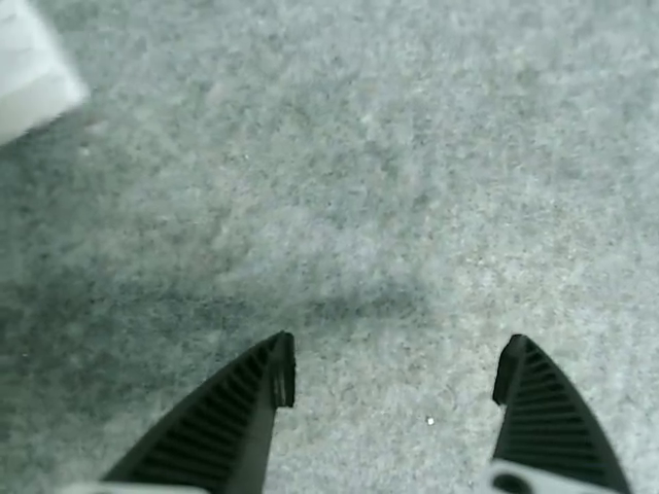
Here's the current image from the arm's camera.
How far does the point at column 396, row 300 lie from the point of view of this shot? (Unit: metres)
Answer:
0.149 metres.
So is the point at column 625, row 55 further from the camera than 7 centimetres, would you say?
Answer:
Yes.
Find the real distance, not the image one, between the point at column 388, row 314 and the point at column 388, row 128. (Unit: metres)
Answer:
0.061 metres.
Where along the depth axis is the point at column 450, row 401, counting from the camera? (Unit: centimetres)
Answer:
15.0 centimetres.
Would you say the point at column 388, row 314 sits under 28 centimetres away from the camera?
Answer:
Yes.
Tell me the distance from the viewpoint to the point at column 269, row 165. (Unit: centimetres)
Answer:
14.7 centimetres.
